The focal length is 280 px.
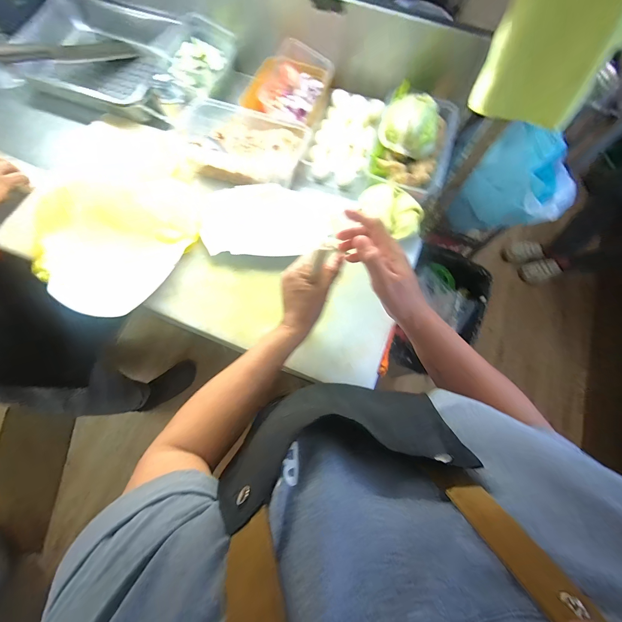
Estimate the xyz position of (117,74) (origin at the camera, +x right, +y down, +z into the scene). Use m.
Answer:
(-0.495, -0.605, 0.713)

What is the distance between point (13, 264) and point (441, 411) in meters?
0.931

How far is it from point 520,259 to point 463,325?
96.7cm

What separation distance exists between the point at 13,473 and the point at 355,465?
5.344 ft

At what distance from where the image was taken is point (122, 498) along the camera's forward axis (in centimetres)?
22.9

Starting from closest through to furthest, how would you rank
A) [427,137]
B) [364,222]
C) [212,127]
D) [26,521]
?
[364,222]
[427,137]
[212,127]
[26,521]

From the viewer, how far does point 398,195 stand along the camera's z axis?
0.557m

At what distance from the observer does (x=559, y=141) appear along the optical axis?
1.919ft

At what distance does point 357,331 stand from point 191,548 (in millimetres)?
400

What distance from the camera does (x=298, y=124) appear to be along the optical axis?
592mm

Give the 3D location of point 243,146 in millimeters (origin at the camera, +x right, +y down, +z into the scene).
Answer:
(-145, -355, 602)

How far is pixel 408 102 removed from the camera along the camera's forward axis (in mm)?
541

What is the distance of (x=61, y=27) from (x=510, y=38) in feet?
3.640

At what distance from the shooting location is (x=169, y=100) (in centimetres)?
63.6

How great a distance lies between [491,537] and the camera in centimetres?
16.0

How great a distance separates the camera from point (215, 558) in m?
0.155

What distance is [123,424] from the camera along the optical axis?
127.4cm

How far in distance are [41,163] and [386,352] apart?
89.3 cm

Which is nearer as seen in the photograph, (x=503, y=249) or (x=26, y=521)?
(x=26, y=521)

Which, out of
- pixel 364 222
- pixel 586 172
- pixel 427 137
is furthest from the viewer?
pixel 586 172

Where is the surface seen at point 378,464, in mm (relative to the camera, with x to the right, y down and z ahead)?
(50, 113, 206)

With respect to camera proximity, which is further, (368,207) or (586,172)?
(586,172)

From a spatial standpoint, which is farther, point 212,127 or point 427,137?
point 212,127
